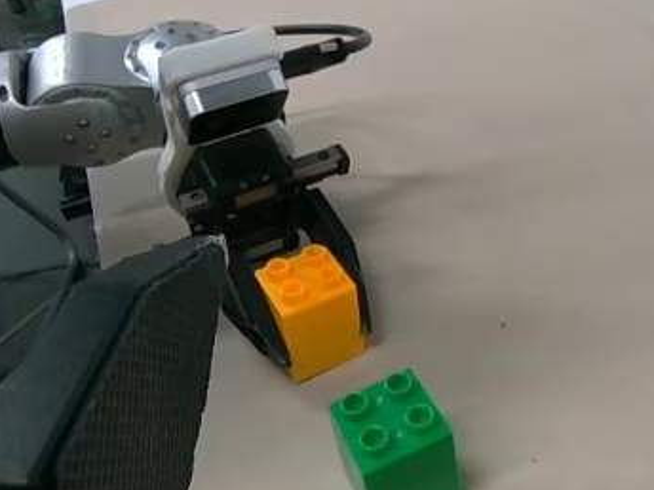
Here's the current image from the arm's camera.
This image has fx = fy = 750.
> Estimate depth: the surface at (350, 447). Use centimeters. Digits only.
23.8
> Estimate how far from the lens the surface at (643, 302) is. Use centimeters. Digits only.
29.3
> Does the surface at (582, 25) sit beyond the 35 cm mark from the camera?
yes
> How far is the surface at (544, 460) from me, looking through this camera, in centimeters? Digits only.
25.1
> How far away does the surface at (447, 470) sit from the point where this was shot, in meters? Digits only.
0.240
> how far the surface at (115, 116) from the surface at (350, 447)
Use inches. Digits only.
8.1
